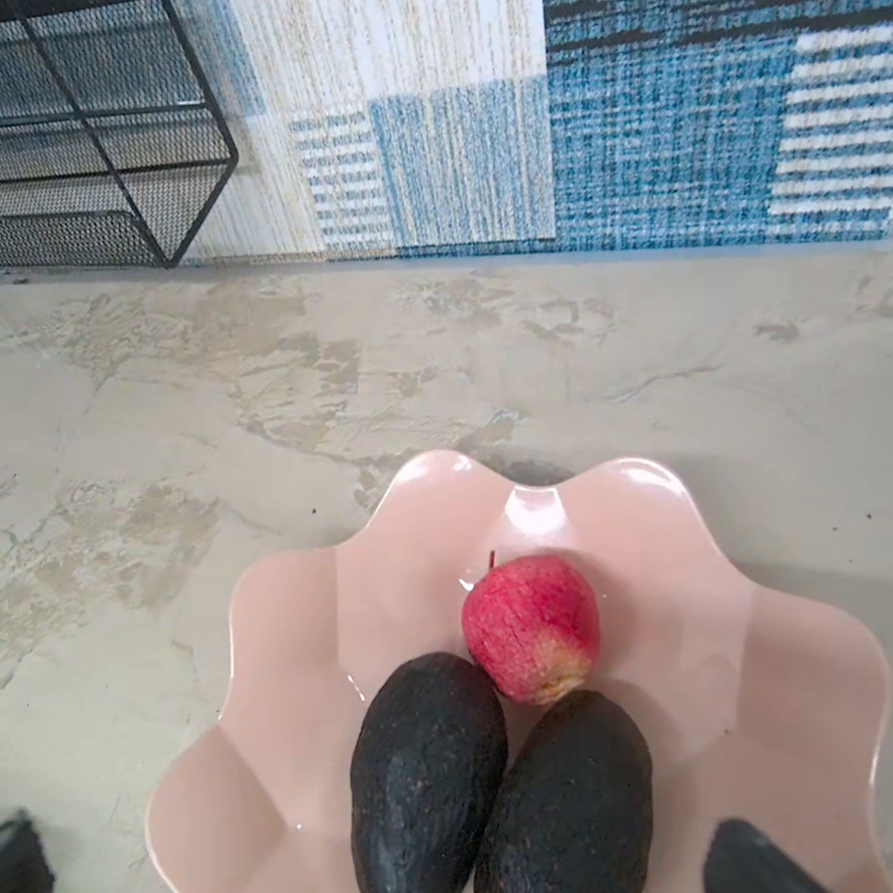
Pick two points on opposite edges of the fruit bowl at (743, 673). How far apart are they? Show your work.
Real size ≈ 24.3 cm
Edge pixels: (167, 771), (873, 771)
Size in pixels = 873 - 167 = 706 px
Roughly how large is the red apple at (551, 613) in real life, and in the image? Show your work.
Real size ≈ 5.1 cm
Edge pixels: (484, 668), (588, 584)
Size in pixels = √((588 - 484)² + (668 - 584)²) = 134 px
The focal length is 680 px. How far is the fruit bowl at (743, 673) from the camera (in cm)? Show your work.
Depth = focal length · real size / size in pixels = 680 · 24.3 / 706 = 23.4 cm
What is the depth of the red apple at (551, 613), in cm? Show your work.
Depth = focal length · real size / size in pixels = 680 · 5.1 / 134 = 25.9 cm
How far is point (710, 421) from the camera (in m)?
0.37
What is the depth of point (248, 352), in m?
0.52
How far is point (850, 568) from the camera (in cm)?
30.3
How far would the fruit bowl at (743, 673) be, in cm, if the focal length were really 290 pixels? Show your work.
Depth = focal length · real size / size in pixels = 290 · 24.3 / 706 = 10.0 cm
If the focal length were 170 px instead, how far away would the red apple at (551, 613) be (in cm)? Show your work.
Depth = focal length · real size / size in pixels = 170 · 5.1 / 134 = 6.5 cm
